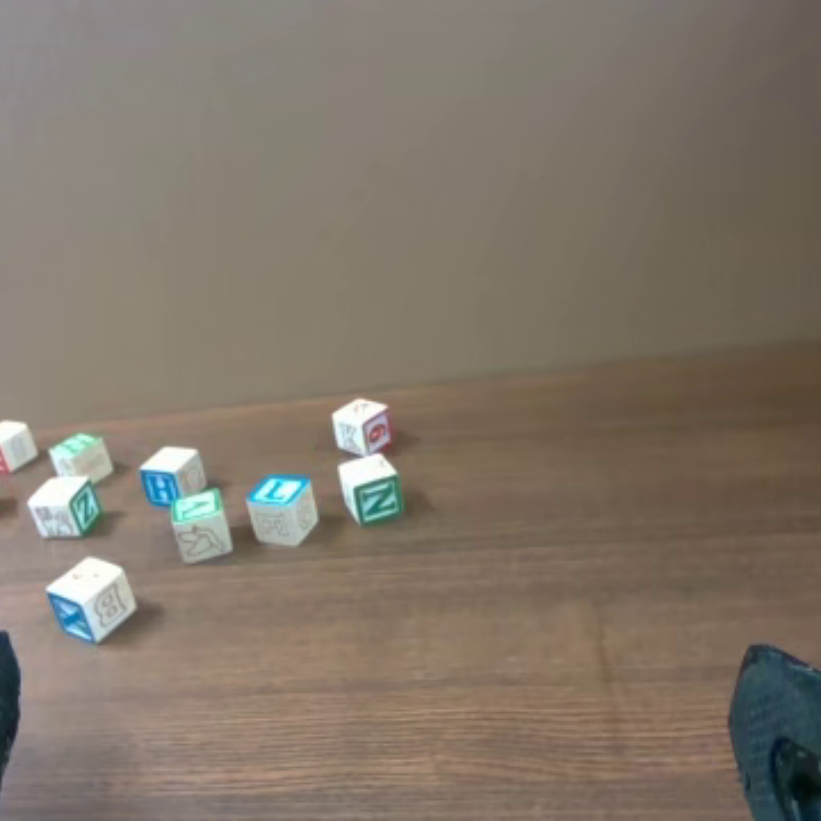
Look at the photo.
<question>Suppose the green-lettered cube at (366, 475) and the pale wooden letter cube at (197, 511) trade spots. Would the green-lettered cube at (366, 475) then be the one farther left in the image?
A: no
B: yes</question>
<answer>B</answer>
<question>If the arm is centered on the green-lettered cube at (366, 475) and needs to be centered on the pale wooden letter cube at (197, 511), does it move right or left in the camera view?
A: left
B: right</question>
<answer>A</answer>
